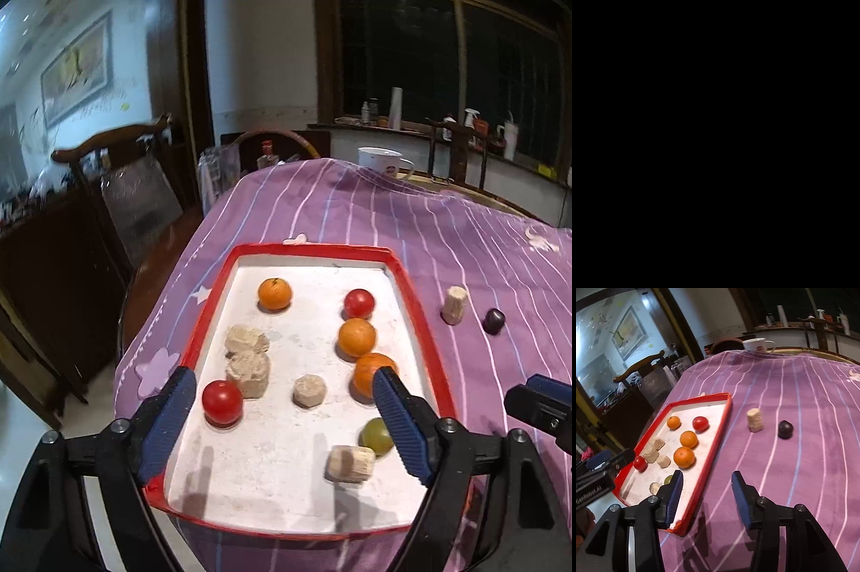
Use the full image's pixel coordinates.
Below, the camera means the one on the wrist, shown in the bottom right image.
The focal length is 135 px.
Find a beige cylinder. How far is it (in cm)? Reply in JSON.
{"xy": [755, 420], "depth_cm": 21.2}
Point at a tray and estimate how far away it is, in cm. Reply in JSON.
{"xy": [719, 432], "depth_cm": 22.3}
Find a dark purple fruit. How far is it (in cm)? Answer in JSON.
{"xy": [785, 429], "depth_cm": 18.2}
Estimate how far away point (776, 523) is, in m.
0.05
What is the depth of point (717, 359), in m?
0.48
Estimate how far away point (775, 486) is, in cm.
14.6
